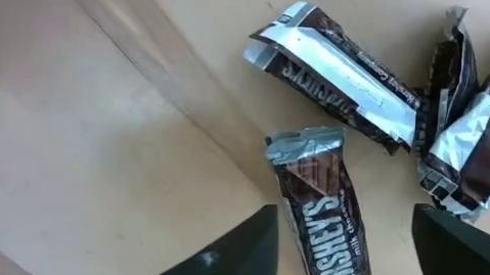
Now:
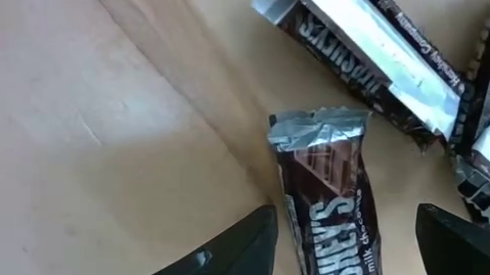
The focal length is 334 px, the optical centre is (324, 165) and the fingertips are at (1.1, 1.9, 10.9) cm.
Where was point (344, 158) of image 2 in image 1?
[327, 166]
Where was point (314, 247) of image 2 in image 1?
[309, 238]
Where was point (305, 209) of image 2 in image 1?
[299, 208]
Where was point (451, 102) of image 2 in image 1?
[409, 116]
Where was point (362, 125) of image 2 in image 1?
[340, 138]
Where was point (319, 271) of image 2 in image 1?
[315, 256]
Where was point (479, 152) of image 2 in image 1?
[434, 155]
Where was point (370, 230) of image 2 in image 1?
[354, 221]
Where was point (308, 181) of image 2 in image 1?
[299, 186]
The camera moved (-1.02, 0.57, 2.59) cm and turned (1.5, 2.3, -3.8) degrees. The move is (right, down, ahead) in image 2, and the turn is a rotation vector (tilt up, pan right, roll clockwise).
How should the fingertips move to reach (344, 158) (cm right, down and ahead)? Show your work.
In image 1: (327, 166)
Lens distortion: small
With the camera's turn undone = (327, 166) rotated by (-1.5, -2.3, 3.8) degrees = (313, 174)
Shift in x = 313 - 344 = -31 px
Pixels from centre = 313 - 324 = -11 px
Depth = (focal length × move right - pixels from centre × move ahead) / shift = (334 × (-1.02) - (-11) × 2.59) / (-31) = (-340.68 - (-28.49)) / (-31) = -312.19 / (-31) = 10.1 cm
Right of the camera = (x - centre x) × depth / focal length = (344 - 324) × 10.1 / 334 = 0.6 cm
Down from the camera = (y - centre y) × depth / focal length = (158 - 165) × 10.1 / 334 = -0.2 cm
Offset = (right, down, depth) - fingertips = (0.6, -0.2, 10.1) - (1.1, 1.9, 10.9) = (-0.5, -2.1, -0.8) cm
Would the fingertips close on that exact spot? no
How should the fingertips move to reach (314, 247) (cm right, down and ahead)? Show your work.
In image 1: (309, 238)
Lens distortion: small
With the camera's turn undone = (309, 238) rotated by (-1.5, -2.3, 3.8) degrees = (290, 246)
Shift in x = 290 - 314 = -24 px
Pixels from centre = 290 - 324 = -34 px
Depth = (focal length × move right - pixels from centre × move ahead) / shift = (334 × (-1.02) - (-34) × 2.59) / (-24) = (-340.68 - (-88.06)) / (-24) = -252.62 / (-24) = 10.5 cm
Right of the camera = (x - centre x) × depth / focal length = (314 - 324) × 10.5 / 334 = -0.3 cm
Down from the camera = (y - centre y) × depth / focal length = (247 - 165) × 10.5 / 334 = 2.6 cm
Offset = (right, down, depth) - fingertips = (-0.3, 2.6, 10.5) - (1.1, 1.9, 10.9) = (-1.4, 0.7, -0.4) cm
Would the fingertips close on that exact spot? yes
